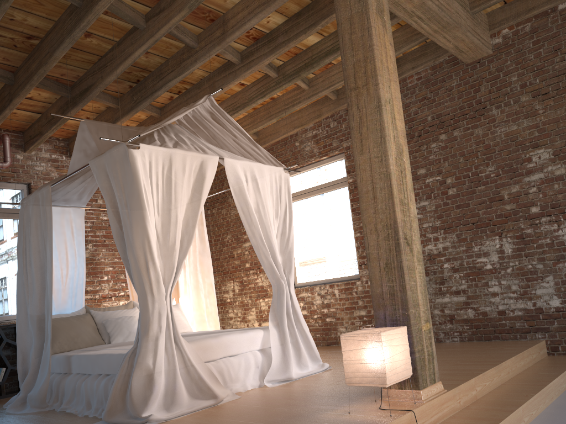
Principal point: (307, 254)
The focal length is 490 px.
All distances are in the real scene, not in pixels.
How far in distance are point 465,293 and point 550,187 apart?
1.46 metres

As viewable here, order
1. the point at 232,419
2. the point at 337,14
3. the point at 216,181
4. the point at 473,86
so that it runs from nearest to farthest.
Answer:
the point at 232,419 < the point at 337,14 < the point at 473,86 < the point at 216,181

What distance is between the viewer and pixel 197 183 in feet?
13.7

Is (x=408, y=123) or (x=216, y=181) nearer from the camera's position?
(x=408, y=123)

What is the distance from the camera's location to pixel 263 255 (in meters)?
4.70

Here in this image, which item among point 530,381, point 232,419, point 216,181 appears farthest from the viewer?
point 216,181

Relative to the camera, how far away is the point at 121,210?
385cm

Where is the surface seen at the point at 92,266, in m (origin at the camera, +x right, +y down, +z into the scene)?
(-3.07, 0.18, 6.96)

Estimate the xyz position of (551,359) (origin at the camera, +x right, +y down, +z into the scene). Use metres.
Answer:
(2.43, 1.05, 4.84)

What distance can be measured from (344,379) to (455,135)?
3.21 meters

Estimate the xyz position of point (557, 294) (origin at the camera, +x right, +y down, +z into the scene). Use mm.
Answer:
(2575, 416, 5014)

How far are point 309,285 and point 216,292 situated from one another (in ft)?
6.76

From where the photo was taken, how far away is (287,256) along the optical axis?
4.89 meters

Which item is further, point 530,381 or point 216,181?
point 216,181

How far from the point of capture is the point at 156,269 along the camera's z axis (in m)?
3.71

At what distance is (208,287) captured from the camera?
6.03 meters

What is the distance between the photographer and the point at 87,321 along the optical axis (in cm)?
527

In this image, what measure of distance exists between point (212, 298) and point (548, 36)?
4704 millimetres

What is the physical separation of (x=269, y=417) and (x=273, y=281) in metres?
1.81

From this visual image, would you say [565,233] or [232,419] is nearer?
[232,419]

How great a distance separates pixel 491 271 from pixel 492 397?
82.4 inches

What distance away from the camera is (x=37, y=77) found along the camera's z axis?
4774 mm

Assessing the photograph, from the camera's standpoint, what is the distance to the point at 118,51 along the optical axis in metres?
4.86
